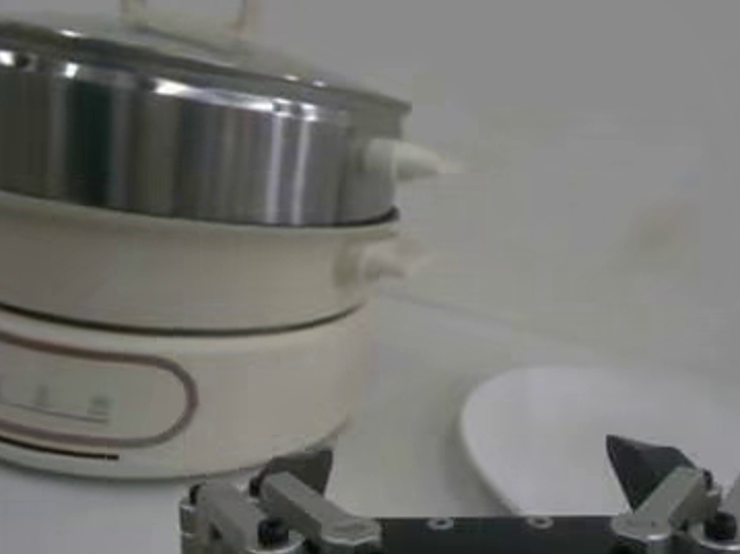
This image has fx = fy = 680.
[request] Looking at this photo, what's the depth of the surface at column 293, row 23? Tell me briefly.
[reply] The surface at column 293, row 23 appears at a camera distance of 804 mm.
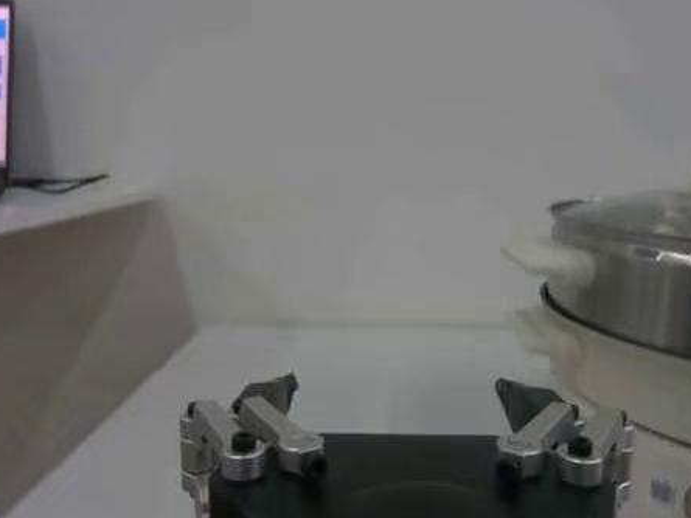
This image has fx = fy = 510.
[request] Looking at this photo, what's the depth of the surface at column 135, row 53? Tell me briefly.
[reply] The surface at column 135, row 53 appears at a camera distance of 731 mm.
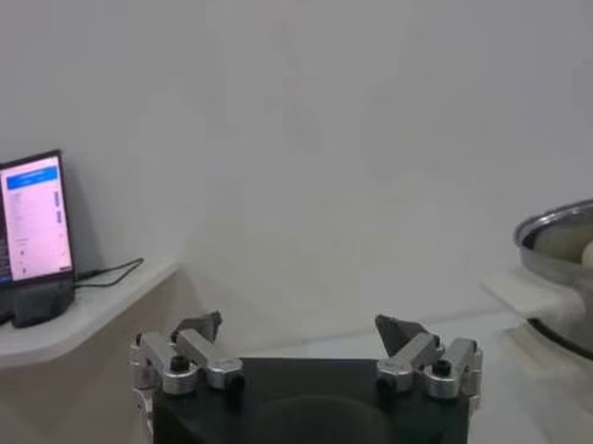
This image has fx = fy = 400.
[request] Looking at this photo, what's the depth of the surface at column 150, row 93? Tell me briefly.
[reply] The surface at column 150, row 93 appears at a camera distance of 710 mm.
